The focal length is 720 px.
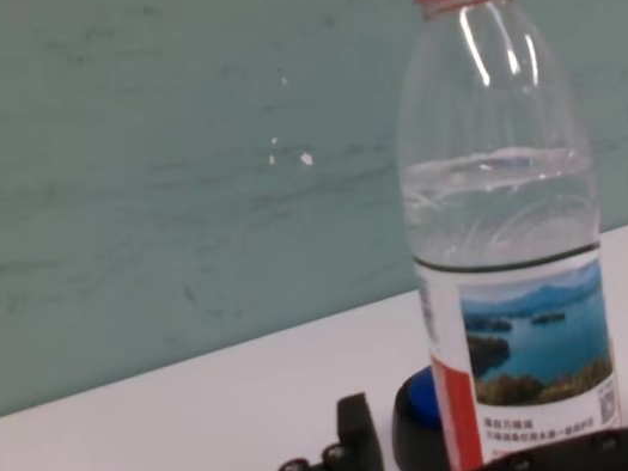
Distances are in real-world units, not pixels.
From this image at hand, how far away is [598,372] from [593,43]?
44.5 cm

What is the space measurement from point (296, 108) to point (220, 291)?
0.471ft

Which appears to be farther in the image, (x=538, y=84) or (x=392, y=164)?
(x=392, y=164)

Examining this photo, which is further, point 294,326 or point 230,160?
point 294,326

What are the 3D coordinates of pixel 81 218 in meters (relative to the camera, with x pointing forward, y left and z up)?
(0.486, 0.153, 0.011)

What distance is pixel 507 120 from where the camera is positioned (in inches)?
8.36

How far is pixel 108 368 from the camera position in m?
0.510

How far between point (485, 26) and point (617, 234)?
465 mm

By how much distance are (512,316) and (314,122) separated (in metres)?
0.336

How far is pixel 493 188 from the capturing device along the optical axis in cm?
21.1

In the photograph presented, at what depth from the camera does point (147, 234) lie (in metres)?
0.502

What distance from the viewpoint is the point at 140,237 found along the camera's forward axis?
1.644 feet

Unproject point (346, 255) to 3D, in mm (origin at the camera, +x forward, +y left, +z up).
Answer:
(555, -25, -15)

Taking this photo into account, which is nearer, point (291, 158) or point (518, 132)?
point (518, 132)

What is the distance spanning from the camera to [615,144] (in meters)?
0.620

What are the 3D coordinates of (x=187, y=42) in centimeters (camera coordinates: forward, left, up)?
(48.8, 8.4, 12.9)

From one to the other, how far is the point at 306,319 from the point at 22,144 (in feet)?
0.764

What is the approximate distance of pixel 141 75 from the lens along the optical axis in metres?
0.482

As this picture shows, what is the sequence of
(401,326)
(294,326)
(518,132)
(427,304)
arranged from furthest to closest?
(294,326), (401,326), (427,304), (518,132)

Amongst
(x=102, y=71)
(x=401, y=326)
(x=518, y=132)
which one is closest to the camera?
(x=518, y=132)

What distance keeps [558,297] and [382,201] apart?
13.69 inches

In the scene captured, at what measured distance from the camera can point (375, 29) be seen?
52.9 cm

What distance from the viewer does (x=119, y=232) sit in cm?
49.6
